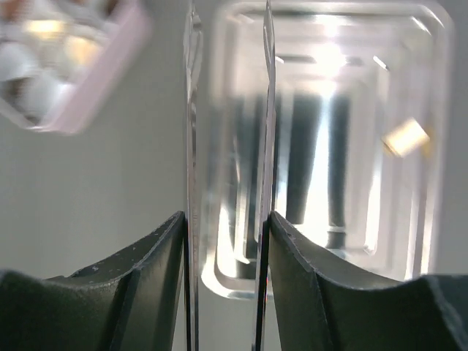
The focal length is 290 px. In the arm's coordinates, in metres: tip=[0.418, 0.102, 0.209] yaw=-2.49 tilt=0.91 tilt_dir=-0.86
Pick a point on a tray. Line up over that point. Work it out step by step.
Tray: at (328, 88)
Spot straight below the gripper: (241, 199)
Gap right in the image ≈ 0.100 m
Gap up in the image ≈ 0.129 m
Image right, in the arm's axes = (cos(yaw), sin(yaw)) = (cos(-2.49), sin(-2.49)) = (-0.795, -0.606)
Image up, in the arm's axes = (-sin(yaw), cos(yaw)) = (0.606, -0.795)
Move = gap right × image right + gap up × image up = 0.100 × (-0.795, -0.606) + 0.129 × (0.606, -0.795) = (-0.001, -0.163) m
New position = tip + move = (0.418, 0.102) + (-0.001, -0.163) = (0.417, -0.061) m
Distance to move = √((-0.001)² + (-0.163)²) = 0.163 m
Lined up to begin with (within 0.02 m)? 0.163 ≥ 0.02, so no
